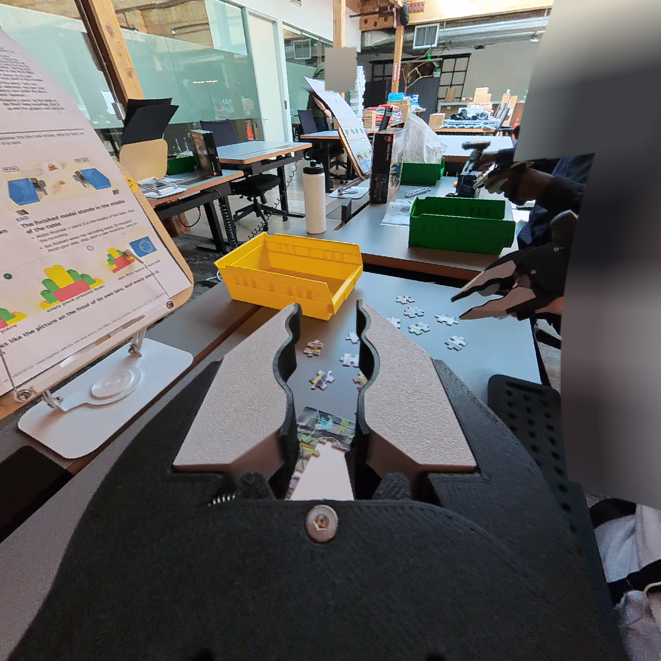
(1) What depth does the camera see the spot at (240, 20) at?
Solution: 183.0 inches
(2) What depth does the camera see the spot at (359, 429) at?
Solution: 2.9 inches
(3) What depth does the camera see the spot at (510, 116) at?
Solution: 160.3 inches
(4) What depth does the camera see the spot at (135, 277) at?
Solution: 15.9 inches
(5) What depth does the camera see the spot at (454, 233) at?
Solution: 31.8 inches
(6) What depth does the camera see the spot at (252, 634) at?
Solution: 1.5 inches
